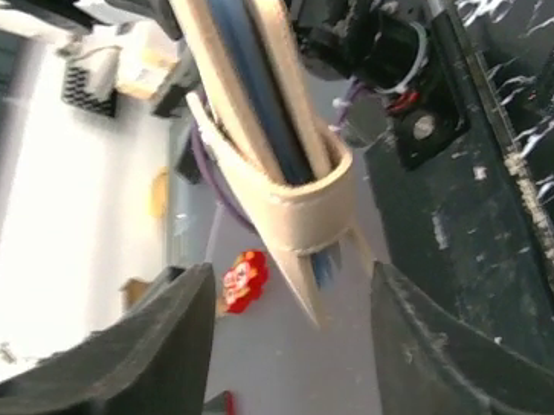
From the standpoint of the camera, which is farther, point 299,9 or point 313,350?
point 313,350

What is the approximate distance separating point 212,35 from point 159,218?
2676mm

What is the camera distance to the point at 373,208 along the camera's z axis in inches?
20.69

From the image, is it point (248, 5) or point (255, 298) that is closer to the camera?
point (248, 5)

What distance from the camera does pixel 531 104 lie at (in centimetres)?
40.4

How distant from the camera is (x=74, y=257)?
2418 millimetres

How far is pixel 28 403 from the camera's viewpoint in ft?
0.209

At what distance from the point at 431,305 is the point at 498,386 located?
0.125 feet

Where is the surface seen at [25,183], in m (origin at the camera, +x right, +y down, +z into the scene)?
(-1.020, -0.097, 2.454)

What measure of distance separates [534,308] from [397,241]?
13.9 cm

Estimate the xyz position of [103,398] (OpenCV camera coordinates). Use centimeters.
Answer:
(-1.9, 2.1, 6.8)

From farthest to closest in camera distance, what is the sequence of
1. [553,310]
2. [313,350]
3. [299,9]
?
1. [313,350]
2. [299,9]
3. [553,310]

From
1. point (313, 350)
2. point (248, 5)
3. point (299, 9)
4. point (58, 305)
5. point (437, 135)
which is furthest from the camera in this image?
point (58, 305)

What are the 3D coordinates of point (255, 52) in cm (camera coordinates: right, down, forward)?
(-0.4, -2.7, 10.4)

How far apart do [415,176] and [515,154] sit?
9.6cm

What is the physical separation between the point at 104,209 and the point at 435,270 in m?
2.317

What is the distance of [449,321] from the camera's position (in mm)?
102

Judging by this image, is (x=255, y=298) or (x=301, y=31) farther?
(x=255, y=298)

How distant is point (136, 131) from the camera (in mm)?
2909

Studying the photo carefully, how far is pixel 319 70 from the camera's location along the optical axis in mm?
480

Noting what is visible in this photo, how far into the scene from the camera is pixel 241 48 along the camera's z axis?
0.103 metres

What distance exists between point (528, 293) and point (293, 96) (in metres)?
0.317

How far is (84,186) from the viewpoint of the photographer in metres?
2.595
